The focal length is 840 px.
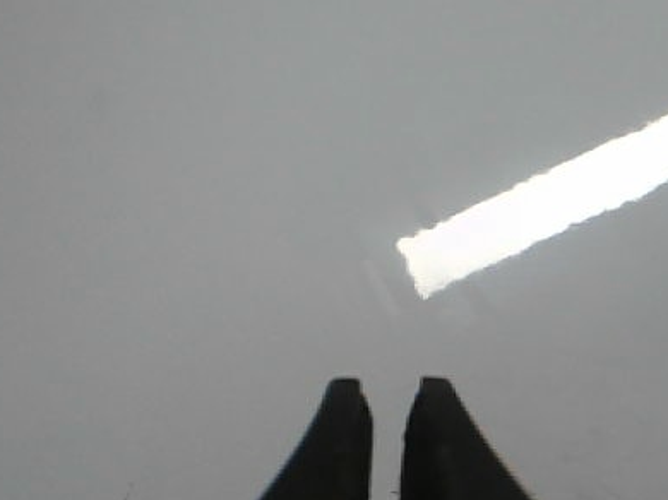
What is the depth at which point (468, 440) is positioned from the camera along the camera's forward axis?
97 mm

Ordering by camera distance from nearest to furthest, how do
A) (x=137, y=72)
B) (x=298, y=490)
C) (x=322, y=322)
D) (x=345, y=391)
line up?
(x=298, y=490) → (x=345, y=391) → (x=322, y=322) → (x=137, y=72)

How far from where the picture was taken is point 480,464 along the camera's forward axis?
9.1 centimetres

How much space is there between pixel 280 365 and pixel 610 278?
0.142m

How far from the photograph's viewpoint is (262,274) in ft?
1.233

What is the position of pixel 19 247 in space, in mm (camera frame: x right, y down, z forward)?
(-146, -2, 406)

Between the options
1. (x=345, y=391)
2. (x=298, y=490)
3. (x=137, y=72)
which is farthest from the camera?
(x=137, y=72)

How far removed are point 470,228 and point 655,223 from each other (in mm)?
77

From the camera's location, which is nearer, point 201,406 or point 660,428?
point 660,428

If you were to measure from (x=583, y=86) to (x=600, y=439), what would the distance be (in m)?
0.160

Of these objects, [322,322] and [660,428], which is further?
[322,322]

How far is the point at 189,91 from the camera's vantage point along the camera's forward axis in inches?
16.69

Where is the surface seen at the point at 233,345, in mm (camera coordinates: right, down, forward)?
(-42, 40, 366)

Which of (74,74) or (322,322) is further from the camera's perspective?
(74,74)

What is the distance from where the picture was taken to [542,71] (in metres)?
0.389

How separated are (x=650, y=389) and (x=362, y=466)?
261mm

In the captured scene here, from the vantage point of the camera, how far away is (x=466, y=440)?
9.6 centimetres

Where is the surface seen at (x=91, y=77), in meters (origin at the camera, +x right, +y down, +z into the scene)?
(-0.124, -0.088, 0.438)

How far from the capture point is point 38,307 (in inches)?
15.42

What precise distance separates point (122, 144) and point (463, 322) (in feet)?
0.622

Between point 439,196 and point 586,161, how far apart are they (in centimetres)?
6.7

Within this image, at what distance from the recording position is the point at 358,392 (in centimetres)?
11.4

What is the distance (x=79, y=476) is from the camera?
1.168 ft
